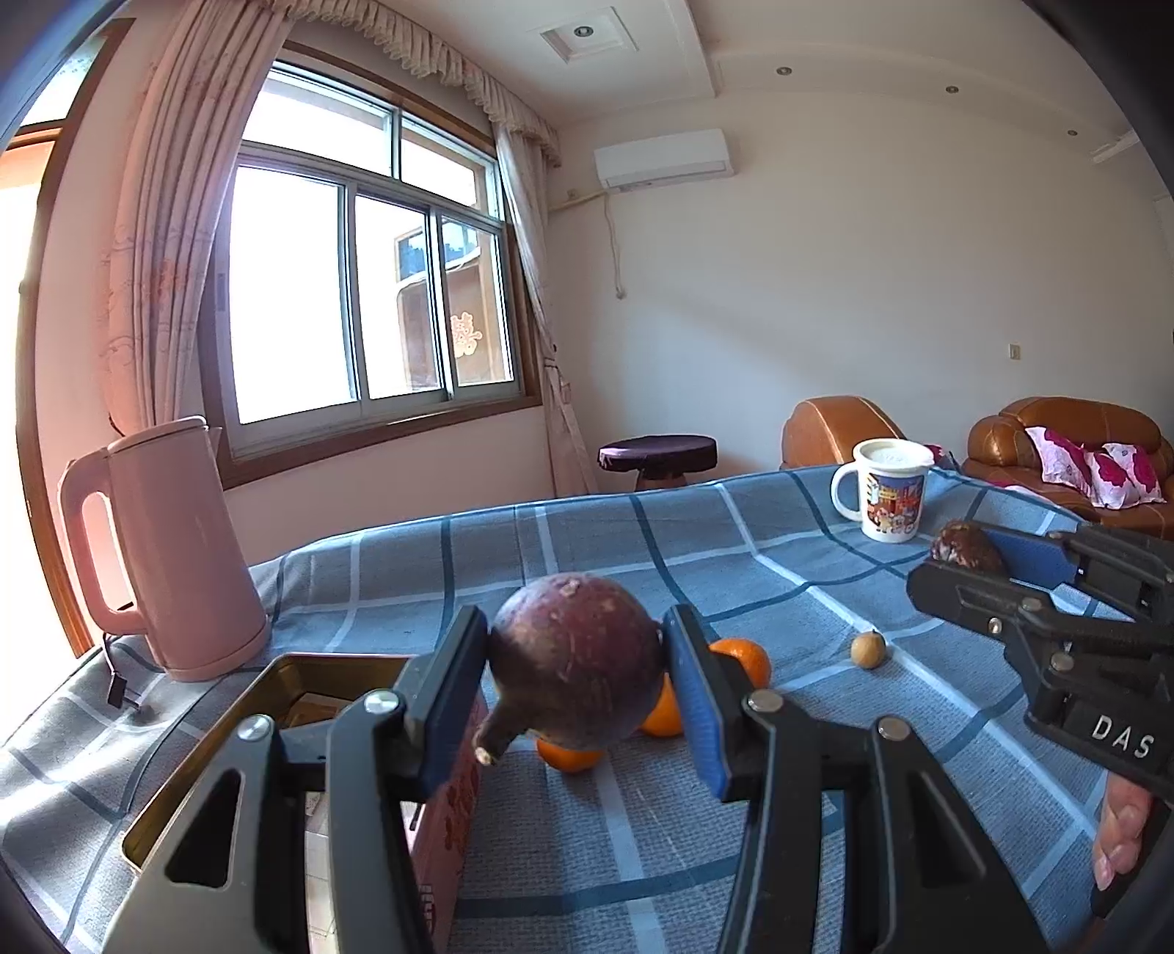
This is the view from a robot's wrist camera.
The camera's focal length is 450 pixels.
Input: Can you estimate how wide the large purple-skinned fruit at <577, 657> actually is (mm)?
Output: Around 44 mm, I'd say.
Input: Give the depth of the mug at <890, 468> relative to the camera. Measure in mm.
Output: That's 379 mm.
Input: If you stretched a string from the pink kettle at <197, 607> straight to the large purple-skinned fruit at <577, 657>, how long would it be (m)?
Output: They're about 0.388 m apart.
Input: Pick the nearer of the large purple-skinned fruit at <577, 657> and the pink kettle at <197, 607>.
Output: The large purple-skinned fruit, it seems.
